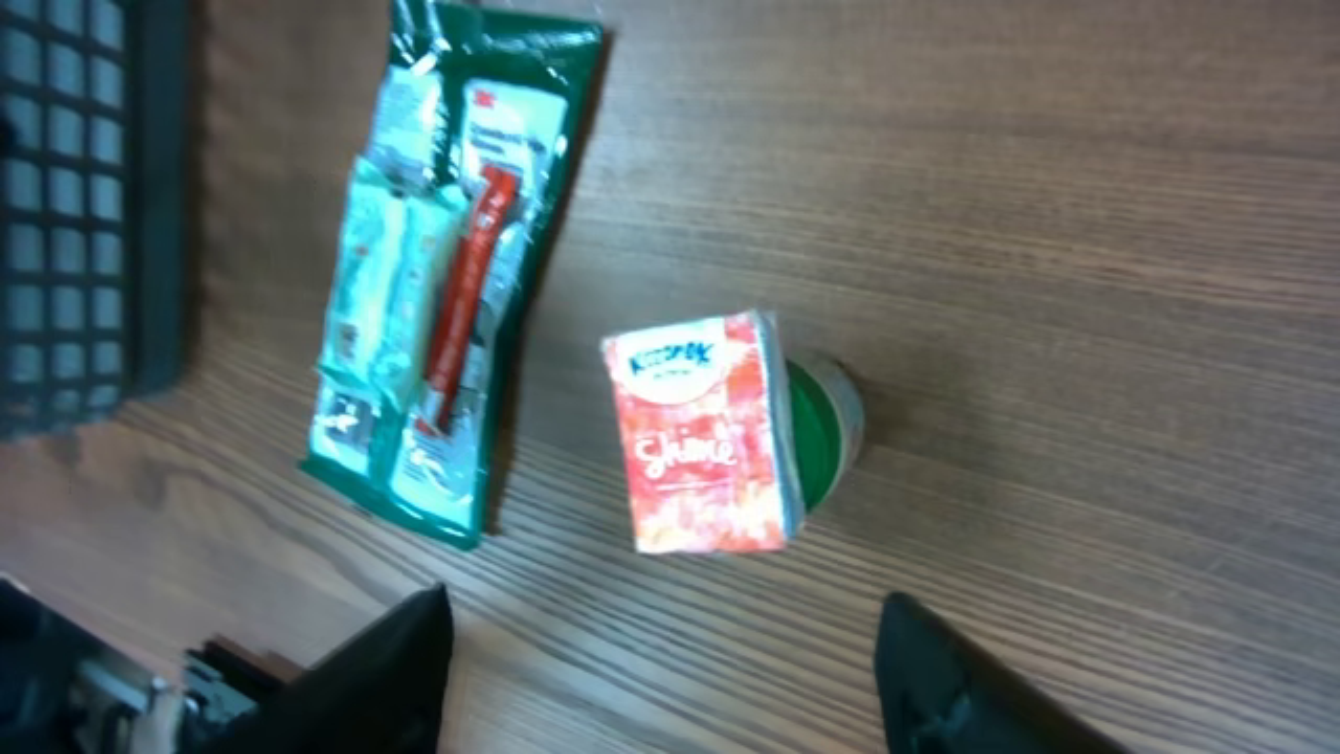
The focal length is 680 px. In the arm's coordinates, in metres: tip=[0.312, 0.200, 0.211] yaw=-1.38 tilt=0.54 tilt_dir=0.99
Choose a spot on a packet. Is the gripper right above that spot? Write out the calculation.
Packet: pixel (696, 369)
Spot straight below the gripper: (840, 452)
Offset right in the picture ≈ -0.038 m
Offset up in the picture ≈ 0.030 m
Picture right, in the arm's axes = (cos(yaw), sin(yaw)) = (cos(-1.38), sin(-1.38)) = (0.190, -0.982)
Picture up, in the arm's axes = (-sin(yaw), cos(yaw)) = (0.982, 0.190)
Move = offset right × picture right + offset up × picture up = -0.038 × (0.190, -0.982) + 0.030 × (0.982, 0.190) = (0.022, 0.043) m
Goal = tip + move = (0.312, 0.200) + (0.022, 0.043) = (0.334, 0.243) m
Length of the move = √(0.022² + 0.043²) = 0.048 m
Lined up (within 0.02 m)? 0.048 ≥ 0.02, so no
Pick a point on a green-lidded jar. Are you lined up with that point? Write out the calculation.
Green-lidded jar: pixel (825, 409)
Spot straight below the gripper: (840, 452)
Offset right in the picture ≈ -0.005 m
Offset up in the picture ≈ 0.015 m
Picture right, in the arm's axes = (cos(yaw), sin(yaw)) = (cos(-1.38), sin(-1.38)) = (0.190, -0.982)
Picture up, in the arm's axes = (-sin(yaw), cos(yaw)) = (0.982, 0.190)
Move = offset right × picture right + offset up × picture up = -0.005 × (0.190, -0.982) + 0.015 × (0.982, 0.190) = (0.014, 0.008) m
Goal = tip + move = (0.312, 0.200) + (0.014, 0.008) = (0.326, 0.208) m
Length of the move = √(0.014² + 0.008²) = 0.016 m
Lined up (within 0.02 m)? 0.016 < 0.02, so yes
